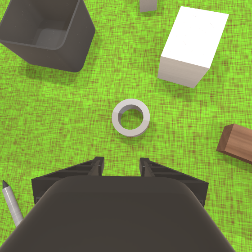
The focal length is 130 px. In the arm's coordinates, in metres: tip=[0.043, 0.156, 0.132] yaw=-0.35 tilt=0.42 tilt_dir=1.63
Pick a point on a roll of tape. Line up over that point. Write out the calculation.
Roll of tape: pixel (126, 107)
Spot straight below the gripper: (128, 158)
Gap right in the picture: about -0.003 m
Gap up in the picture: about 0.066 m
Picture right, in the arm's axes = (cos(yaw), sin(yaw)) = (cos(-0.35), sin(-0.35)) = (0.939, -0.343)
Picture up, in the arm's axes = (-sin(yaw), cos(yaw)) = (0.343, 0.939)
Move = gap right * picture right + gap up * picture up = -0.003 * (0.939, -0.343) + 0.066 * (0.343, 0.939) = (0.020, 0.063) m
Target = tip + move = (0.043, 0.156) + (0.020, 0.063) = (0.063, 0.219) m
Distance to move = sqrt(0.020^2 + 0.063^2) = 0.066 m
Lined up before the move (within 0.02 m)? 0.066 >= 0.02, so no
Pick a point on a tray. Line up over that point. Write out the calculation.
Tray: pixel (49, 32)
Spot straight below the gripper: (128, 158)
Gap right in the picture: about -0.143 m
Gap up in the picture: about 0.207 m
Picture right, in the arm's axes = (cos(yaw), sin(yaw)) = (cos(-0.35), sin(-0.35)) = (0.939, -0.343)
Picture up, in the arm's axes = (-sin(yaw), cos(yaw)) = (0.343, 0.939)
Move = gap right * picture right + gap up * picture up = -0.143 * (0.939, -0.343) + 0.207 * (0.343, 0.939) = (-0.063, 0.243) m
Target = tip + move = (0.043, 0.156) + (-0.063, 0.243) = (-0.020, 0.399) m
Distance to move = sqrt((-0.063)^2 + 0.243^2) = 0.251 m
Lined up before the move (within 0.02 m)? 0.251 >= 0.02, so no
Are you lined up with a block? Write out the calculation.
Block: pixel (191, 46)
Spot straight below the gripper: (128, 158)
Gap right in the picture: about 0.070 m
Gap up in the picture: about 0.120 m
Picture right, in the arm's axes = (cos(yaw), sin(yaw)) = (cos(-0.35), sin(-0.35)) = (0.939, -0.343)
Picture up, in the arm's axes = (-sin(yaw), cos(yaw)) = (0.343, 0.939)
Move = gap right * picture right + gap up * picture up = 0.070 * (0.939, -0.343) + 0.120 * (0.343, 0.939) = (0.107, 0.089) m
Target = tip + move = (0.043, 0.156) + (0.107, 0.089) = (0.150, 0.245) m
Distance to move = sqrt(0.107^2 + 0.089^2) = 0.139 m
Lined up (within 0.02 m)? 0.139 >= 0.02, so no
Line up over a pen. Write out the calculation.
Pen: pixel (11, 204)
Spot straight below the gripper: (128, 158)
Gap right in the picture: about -0.158 m
Gap up in the picture: about -0.065 m
Picture right, in the arm's axes = (cos(yaw), sin(yaw)) = (cos(-0.35), sin(-0.35)) = (0.939, -0.343)
Picture up, in the arm's axes = (-sin(yaw), cos(yaw)) = (0.343, 0.939)
Move = gap right * picture right + gap up * picture up = -0.158 * (0.939, -0.343) + (-0.065) * (0.343, 0.939) = (-0.171, -0.007) m
Target = tip + move = (0.043, 0.156) + (-0.171, -0.007) = (-0.128, 0.149) m
Distance to move = sqrt((-0.171)^2 + (-0.007)^2) = 0.171 m
Lined up before the move (within 0.02 m)? 0.171 >= 0.02, so no
